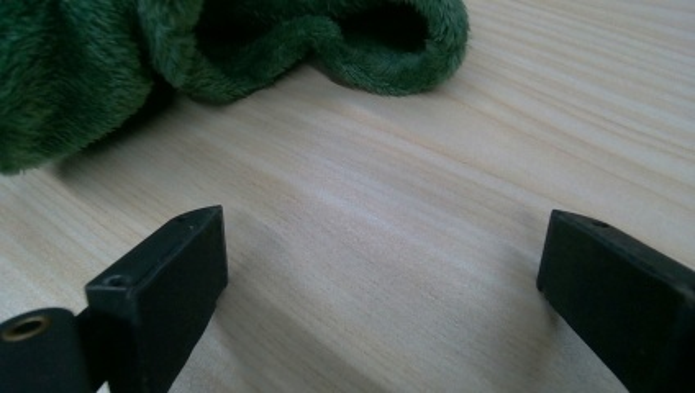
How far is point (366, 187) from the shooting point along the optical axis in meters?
0.116

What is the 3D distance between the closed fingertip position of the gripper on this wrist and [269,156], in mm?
42

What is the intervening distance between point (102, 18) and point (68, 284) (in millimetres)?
75

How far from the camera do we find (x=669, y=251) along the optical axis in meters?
0.106

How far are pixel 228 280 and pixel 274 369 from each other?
2.7cm

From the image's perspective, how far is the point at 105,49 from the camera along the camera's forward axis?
0.099 m

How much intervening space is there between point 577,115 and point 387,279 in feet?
0.311

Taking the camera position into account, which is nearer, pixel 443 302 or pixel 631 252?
pixel 631 252

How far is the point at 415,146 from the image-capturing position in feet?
0.405

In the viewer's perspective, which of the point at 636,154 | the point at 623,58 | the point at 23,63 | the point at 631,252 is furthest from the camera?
the point at 623,58

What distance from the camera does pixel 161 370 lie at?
0.061m

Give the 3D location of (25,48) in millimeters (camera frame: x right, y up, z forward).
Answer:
(-81, 38, 90)

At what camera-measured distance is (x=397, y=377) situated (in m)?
0.090

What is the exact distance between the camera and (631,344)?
2.47 inches

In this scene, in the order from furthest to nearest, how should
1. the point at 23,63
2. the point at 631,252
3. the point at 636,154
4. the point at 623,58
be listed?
1. the point at 623,58
2. the point at 636,154
3. the point at 23,63
4. the point at 631,252

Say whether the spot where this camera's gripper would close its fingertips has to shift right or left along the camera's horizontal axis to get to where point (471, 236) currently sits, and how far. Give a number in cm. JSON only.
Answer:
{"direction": "right", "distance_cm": 2.9}

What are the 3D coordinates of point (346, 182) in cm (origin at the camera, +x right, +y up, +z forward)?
(0.0, 0.4, 11.7)

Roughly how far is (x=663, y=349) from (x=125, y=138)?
6.05 inches

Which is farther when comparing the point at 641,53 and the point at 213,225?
the point at 641,53

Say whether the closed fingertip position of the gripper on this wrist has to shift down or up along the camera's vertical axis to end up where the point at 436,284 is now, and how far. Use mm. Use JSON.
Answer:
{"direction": "down", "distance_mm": 18}

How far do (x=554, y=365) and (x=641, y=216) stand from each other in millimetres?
57

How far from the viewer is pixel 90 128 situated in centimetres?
10.9

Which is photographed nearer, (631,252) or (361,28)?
(631,252)

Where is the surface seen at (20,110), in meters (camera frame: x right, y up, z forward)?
(-0.087, 0.023, 0.094)

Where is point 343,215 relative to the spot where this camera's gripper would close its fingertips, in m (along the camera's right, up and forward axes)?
(-0.010, 0.001, -0.001)

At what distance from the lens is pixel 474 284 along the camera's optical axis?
0.332 feet
